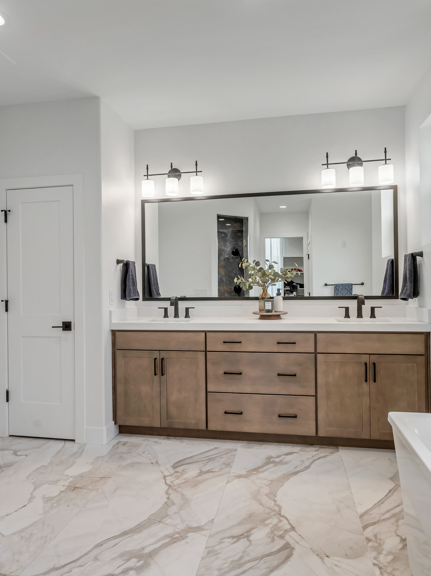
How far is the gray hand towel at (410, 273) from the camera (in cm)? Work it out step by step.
Opposite edges: (413, 252), (408, 299)
Actual size ≈ 32.6 cm
Apparent size = sqrt((413 - 408)^2 + (299 - 252)^2) = 47 px
Focal length ≈ 430 px
Depth = focal length * actual size / apparent size = 430 * 32.6 / 47 = 298.3 cm
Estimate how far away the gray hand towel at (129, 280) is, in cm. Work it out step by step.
Opposite edges: (131, 260), (129, 300)
Actual size ≈ 30.9 cm
Apparent size = sqrt((131 - 129)^2 + (300 - 260)^2) = 40 px
Depth = focal length * actual size / apparent size = 430 * 30.9 / 40 = 332.2 cm
